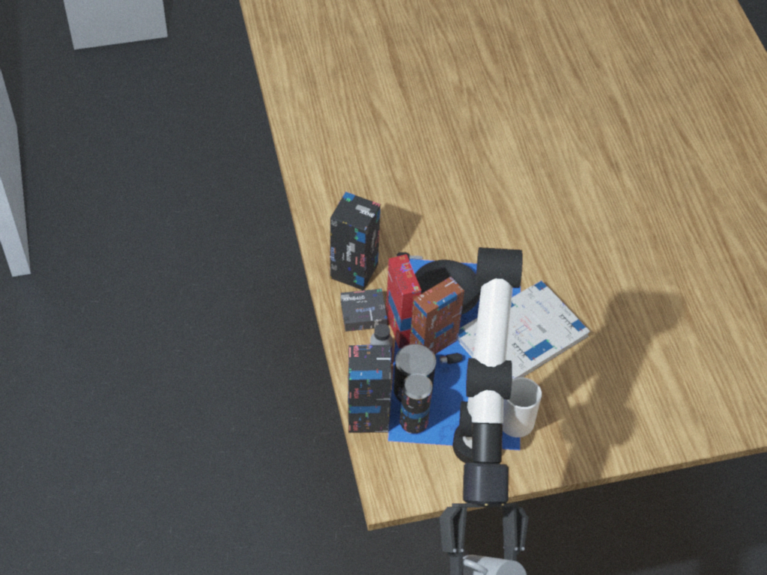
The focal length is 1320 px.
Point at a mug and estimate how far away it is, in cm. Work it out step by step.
Location: (521, 407)
Edges: (513, 435), (527, 378)
Span in the image = √((527 - 513)² + (435 - 378)²) = 59 px
Actual span ≈ 11.2 cm
Distance = focal length · actual span / span in the image = 1320 · 11.2 / 59 = 250.6 cm
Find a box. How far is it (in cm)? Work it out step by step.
Location: (368, 388)
Edges: (347, 388), (390, 388)
Span in the image = 390 - 347 = 43 px
Actual span ≈ 7.5 cm
Distance = focal length · actual span / span in the image = 1320 · 7.5 / 43 = 230.2 cm
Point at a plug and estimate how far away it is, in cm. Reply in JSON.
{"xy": [451, 359], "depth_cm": 252.5}
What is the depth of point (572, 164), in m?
2.85
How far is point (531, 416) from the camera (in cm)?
239.8
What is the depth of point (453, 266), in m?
2.65
